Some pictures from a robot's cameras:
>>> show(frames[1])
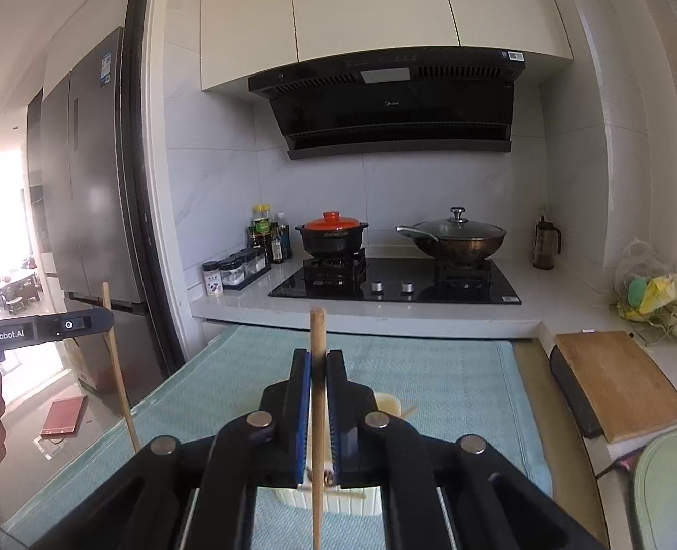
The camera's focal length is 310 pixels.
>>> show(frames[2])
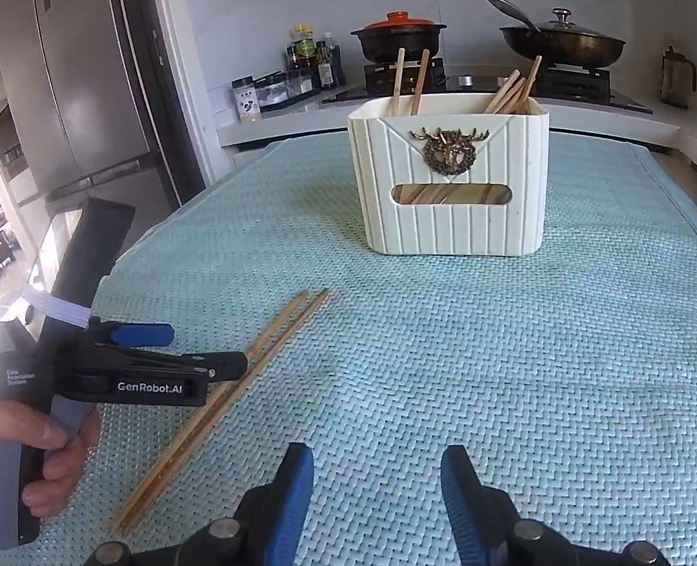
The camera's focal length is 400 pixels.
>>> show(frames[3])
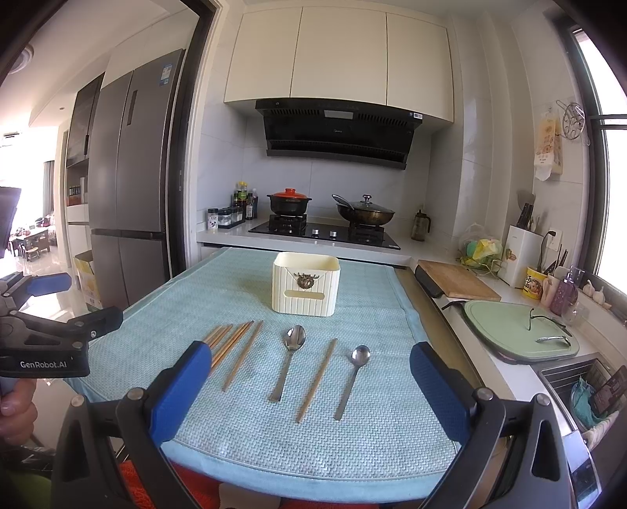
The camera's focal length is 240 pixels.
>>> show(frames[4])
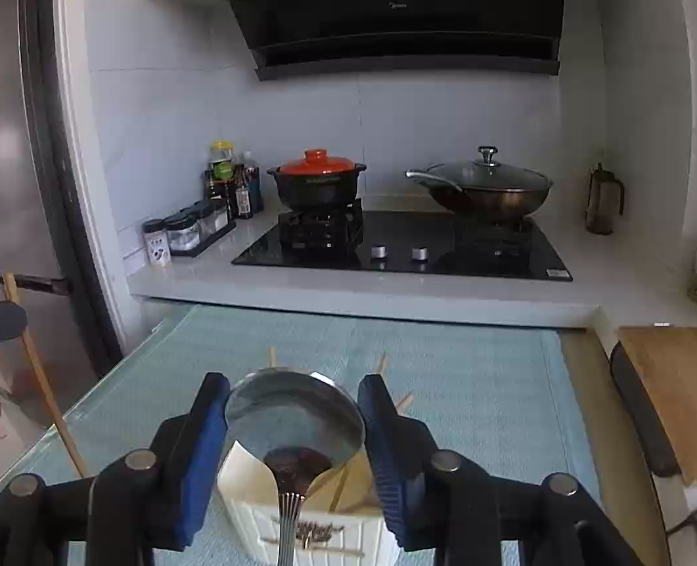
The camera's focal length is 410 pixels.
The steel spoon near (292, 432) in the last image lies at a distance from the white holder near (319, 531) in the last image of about 24.0cm.
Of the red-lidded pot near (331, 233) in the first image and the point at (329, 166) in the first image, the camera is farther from the point at (329, 166) in the first image.
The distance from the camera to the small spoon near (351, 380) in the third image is 39.4cm.
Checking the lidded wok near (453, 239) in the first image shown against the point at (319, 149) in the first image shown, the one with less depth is the lidded wok near (453, 239) in the first image shown.
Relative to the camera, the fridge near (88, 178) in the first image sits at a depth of 85.3cm.
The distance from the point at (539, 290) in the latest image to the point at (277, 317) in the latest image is 51.5cm.
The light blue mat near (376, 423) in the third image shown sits 30.5cm from the camera.
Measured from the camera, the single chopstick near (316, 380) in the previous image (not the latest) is 38.8cm away.
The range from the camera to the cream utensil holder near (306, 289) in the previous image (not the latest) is 57.1cm.
